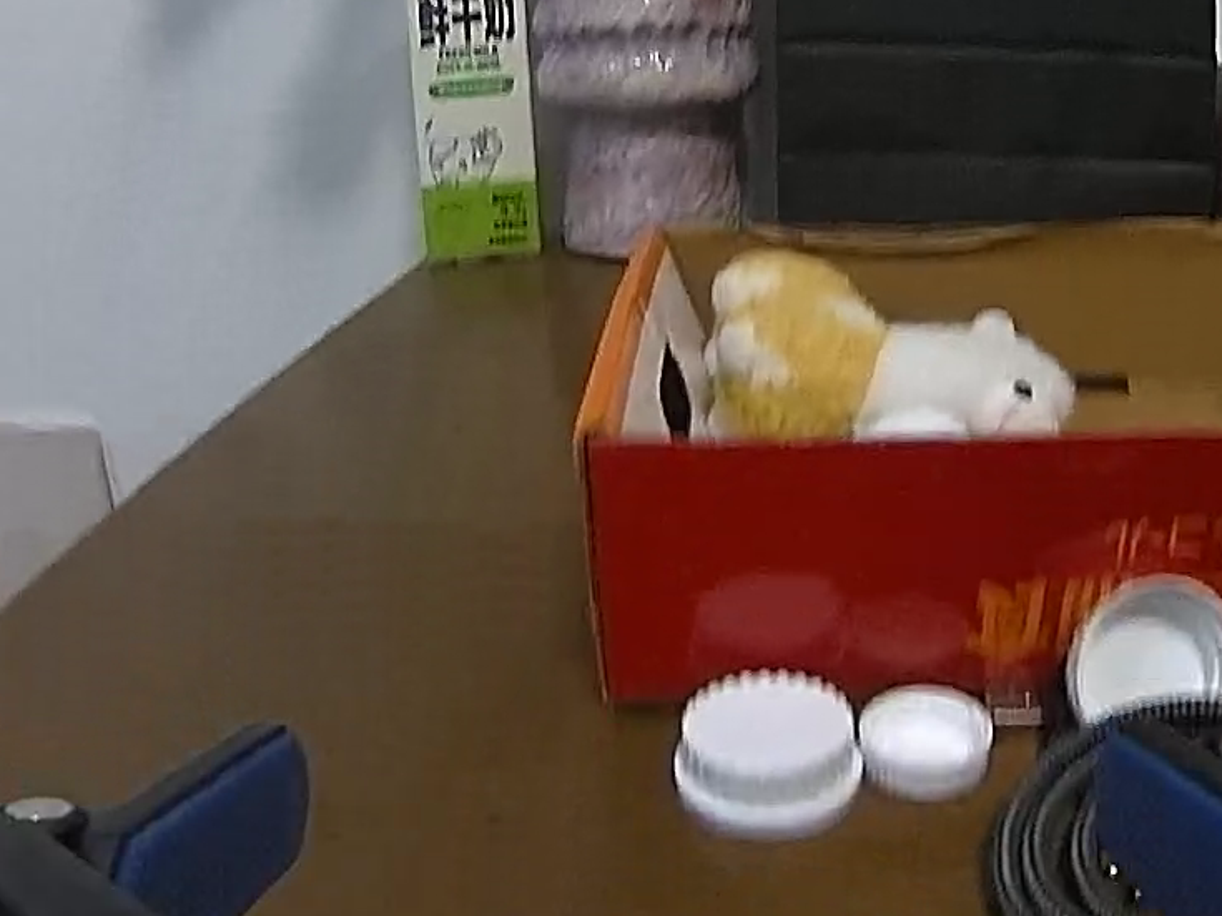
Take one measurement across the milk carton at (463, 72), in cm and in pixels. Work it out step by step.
True span ≈ 7.4 cm
Edge pixels: (410, 75), (530, 70)
Span in the image = √((530 - 410)² + (75 - 70)²) = 120 px
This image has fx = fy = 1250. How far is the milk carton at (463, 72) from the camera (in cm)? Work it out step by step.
Distance from the camera = focal length · true span / span in the image = 1250 · 7.4 / 120 = 77.1 cm
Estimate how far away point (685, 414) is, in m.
0.41
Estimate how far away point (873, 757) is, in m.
0.27
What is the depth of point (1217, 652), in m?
0.27
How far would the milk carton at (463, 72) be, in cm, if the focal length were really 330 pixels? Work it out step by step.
Distance from the camera = focal length · true span / span in the image = 330 · 7.4 / 120 = 20.4 cm
